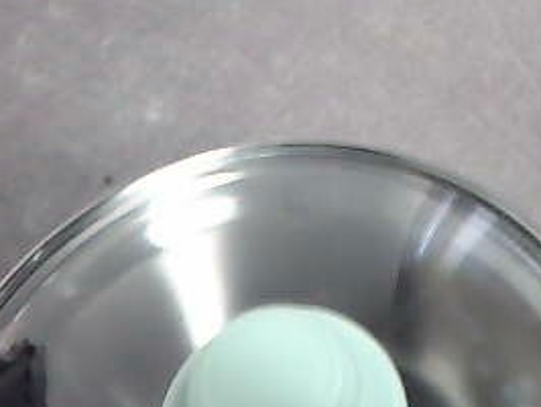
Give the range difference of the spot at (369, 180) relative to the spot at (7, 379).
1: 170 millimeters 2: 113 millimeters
2
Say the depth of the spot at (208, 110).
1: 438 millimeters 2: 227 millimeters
1
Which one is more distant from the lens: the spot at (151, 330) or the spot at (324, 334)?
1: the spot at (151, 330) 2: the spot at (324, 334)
1
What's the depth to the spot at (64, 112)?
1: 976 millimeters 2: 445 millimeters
2
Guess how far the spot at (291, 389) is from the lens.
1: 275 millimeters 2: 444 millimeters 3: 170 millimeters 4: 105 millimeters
3
